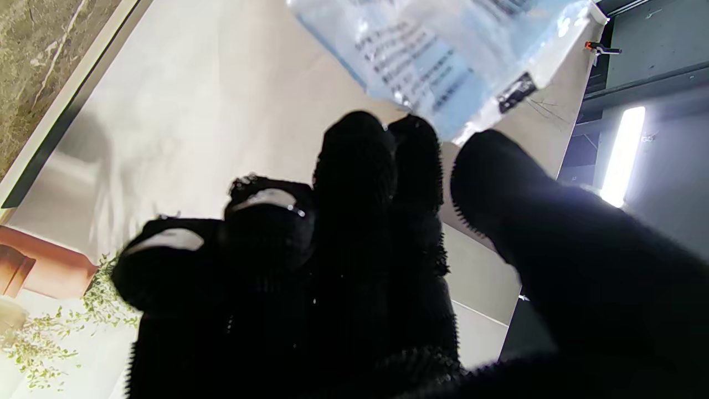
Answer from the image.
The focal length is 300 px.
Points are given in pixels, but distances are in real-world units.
Checking: how far is the spot at pixel x=482, y=335 from the spot at pixel x=36, y=61? No need to be exact. Write numbers in words.
Answer: One hundred five centimetres.
The spot at pixel x=36, y=61 — depth? No need to be exact. Write numbers in words.
Answer: Thirty-six centimetres.
Can you tell if the spot at pixel x=208, y=41 is closer to the camera than the spot at pixel x=482, y=335?
Answer: Yes.
